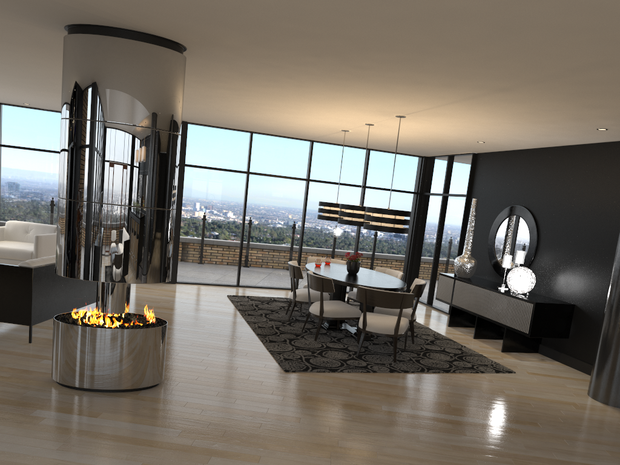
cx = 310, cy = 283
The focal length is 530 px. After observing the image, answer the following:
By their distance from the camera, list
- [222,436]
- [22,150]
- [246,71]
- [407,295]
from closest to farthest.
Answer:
1. [222,436]
2. [246,71]
3. [407,295]
4. [22,150]

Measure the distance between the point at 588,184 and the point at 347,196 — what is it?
173 inches

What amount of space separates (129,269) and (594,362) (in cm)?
464

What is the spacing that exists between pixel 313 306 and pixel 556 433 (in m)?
3.11

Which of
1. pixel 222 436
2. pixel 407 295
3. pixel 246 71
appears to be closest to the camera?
pixel 222 436

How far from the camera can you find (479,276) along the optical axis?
849cm

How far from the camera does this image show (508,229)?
25.8 feet

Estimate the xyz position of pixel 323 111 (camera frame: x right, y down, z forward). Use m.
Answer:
(0.15, -2.05, 6.35)

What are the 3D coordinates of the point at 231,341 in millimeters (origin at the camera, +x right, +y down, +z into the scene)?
(-896, 657, 6107)

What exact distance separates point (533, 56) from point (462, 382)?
324 cm

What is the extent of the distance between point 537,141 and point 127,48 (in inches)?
204

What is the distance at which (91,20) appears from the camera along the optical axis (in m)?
3.69

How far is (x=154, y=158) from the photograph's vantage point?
4.05 m

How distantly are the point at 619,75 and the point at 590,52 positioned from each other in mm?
573

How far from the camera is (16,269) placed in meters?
5.15

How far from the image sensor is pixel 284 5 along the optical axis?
300 centimetres

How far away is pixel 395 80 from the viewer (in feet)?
14.6

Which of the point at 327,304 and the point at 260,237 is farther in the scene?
the point at 260,237

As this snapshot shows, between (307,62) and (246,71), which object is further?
(246,71)

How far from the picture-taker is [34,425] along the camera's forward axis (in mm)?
3572

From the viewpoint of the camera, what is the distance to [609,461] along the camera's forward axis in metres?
4.00

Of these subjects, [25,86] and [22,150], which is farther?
[22,150]

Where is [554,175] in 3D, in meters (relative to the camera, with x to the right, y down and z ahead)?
(3.24, -1.43, 7.07)
